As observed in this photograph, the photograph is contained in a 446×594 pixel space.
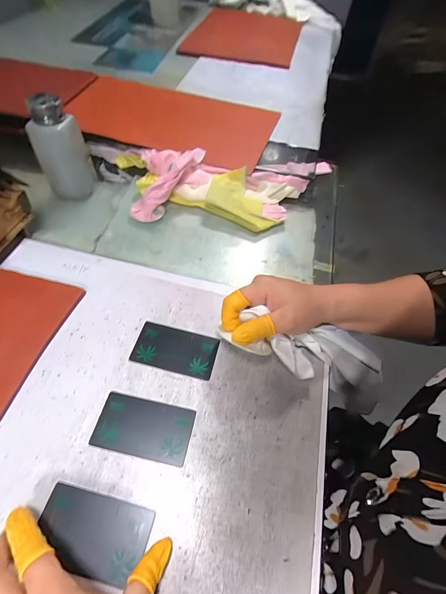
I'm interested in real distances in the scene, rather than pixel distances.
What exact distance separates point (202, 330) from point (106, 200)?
28.0cm

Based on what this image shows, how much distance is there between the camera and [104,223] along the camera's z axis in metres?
0.44

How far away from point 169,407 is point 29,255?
0.890ft

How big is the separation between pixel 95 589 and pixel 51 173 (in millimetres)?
464

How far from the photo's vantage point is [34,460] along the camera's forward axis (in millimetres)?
257

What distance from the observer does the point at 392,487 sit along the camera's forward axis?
181 mm

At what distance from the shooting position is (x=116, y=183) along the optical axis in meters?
0.50

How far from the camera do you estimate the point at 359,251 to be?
157.5cm

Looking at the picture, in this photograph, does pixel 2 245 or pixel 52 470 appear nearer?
pixel 52 470

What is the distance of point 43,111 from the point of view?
37.1cm

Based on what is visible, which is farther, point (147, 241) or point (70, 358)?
point (147, 241)

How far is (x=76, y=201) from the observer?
18.10 inches

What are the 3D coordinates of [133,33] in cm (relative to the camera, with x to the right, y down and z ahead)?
(-25.8, -75.8, 86.7)

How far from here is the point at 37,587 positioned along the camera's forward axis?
0.18m

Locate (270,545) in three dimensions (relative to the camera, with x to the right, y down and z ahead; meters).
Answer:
(0.037, 0.193, 0.234)

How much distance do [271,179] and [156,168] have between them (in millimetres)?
189

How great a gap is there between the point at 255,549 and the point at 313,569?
0.148ft

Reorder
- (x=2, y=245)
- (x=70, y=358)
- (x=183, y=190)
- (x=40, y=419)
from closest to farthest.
(x=40, y=419)
(x=70, y=358)
(x=2, y=245)
(x=183, y=190)

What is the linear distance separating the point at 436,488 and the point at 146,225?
1.347 feet

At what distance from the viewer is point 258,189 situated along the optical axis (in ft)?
1.55

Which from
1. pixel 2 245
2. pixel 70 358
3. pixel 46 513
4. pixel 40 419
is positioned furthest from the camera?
pixel 2 245

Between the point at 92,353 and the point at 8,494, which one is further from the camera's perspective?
the point at 92,353

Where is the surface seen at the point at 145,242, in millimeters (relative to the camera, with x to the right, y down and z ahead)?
(-108, -76, 420)
